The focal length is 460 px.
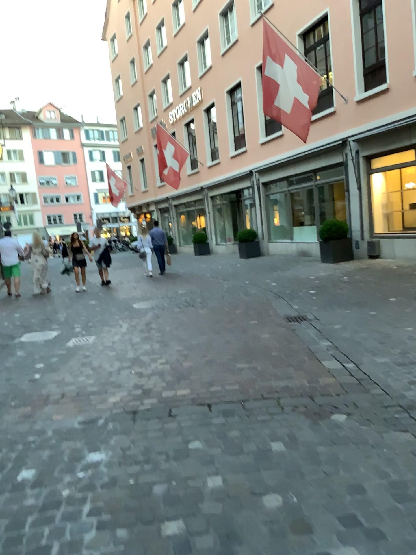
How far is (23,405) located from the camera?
3.73 meters

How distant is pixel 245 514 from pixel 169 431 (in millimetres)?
1012

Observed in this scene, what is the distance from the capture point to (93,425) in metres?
3.17

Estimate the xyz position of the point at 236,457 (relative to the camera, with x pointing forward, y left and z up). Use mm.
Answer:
(2520, -159, -1016)

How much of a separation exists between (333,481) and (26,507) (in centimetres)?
149

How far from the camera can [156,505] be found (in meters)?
2.14

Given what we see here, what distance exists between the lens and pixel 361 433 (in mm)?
2709

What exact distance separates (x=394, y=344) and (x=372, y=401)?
136 centimetres

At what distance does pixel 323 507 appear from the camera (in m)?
2.02

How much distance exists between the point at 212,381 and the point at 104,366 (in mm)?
1342

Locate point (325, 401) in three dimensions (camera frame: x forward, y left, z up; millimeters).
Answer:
(3229, -826, -907)

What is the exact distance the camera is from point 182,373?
414cm

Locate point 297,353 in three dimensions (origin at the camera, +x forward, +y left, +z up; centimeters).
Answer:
(441, -86, -78)

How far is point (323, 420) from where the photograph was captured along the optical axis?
2.92 metres

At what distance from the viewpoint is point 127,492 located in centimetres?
227

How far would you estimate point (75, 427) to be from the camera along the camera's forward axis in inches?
124
